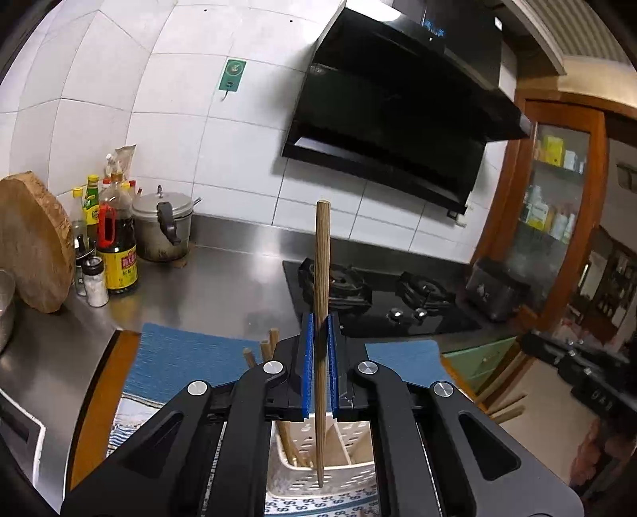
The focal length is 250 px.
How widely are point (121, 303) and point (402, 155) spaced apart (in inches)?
40.08

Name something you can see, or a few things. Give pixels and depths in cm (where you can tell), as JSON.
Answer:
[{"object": "wooden chopstick", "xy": [321, 278], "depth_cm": 11.4}, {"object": "white perforated utensil holder", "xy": [303, 473]}]

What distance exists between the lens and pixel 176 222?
62.0 cm

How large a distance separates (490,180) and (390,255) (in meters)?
0.773

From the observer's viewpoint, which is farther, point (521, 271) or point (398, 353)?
point (521, 271)

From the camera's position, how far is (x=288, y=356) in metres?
0.087

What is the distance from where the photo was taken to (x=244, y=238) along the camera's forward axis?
0.887m

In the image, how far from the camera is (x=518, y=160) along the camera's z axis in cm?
98.7

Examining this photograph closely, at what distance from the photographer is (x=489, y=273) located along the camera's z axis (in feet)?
3.020

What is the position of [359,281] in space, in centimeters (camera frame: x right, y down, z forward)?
(12.6, 8.1, 81.0)

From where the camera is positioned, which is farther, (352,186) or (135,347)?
(352,186)

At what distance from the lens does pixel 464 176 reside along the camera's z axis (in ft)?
3.124

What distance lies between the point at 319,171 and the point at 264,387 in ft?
2.917

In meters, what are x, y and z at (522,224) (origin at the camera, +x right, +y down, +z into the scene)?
(1.122, -0.184, 1.019)

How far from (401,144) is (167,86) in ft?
2.983

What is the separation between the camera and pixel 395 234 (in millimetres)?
1080

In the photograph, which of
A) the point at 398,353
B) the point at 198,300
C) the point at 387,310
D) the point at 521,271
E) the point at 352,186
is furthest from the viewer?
the point at 521,271

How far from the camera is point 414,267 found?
3.772 ft
